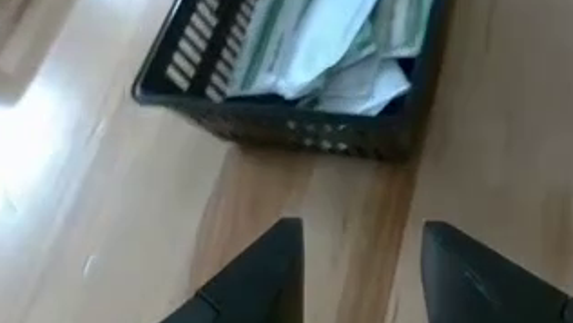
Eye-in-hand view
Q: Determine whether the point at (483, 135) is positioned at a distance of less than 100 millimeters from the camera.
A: no
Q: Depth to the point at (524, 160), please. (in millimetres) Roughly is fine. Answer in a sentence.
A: The camera sees the point at (524, 160) at a depth of 213 millimeters.
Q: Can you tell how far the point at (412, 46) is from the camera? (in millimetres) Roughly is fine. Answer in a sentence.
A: From where the picture was taken, the point at (412, 46) is about 232 millimeters away.
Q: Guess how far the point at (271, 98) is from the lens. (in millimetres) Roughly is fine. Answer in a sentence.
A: The estimated depth of the point at (271, 98) from the camera is 252 millimeters.
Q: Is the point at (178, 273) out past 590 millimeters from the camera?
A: no
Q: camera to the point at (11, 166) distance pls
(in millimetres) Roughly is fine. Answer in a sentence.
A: The camera depth at the point at (11, 166) is 304 millimeters.
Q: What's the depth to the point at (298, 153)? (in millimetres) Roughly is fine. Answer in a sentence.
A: The distance from the camera to the point at (298, 153) is 250 millimeters.
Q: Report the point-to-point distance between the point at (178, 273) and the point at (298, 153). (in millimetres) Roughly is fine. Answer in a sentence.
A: Between the point at (178, 273) and the point at (298, 153), the distance is 69 millimeters.
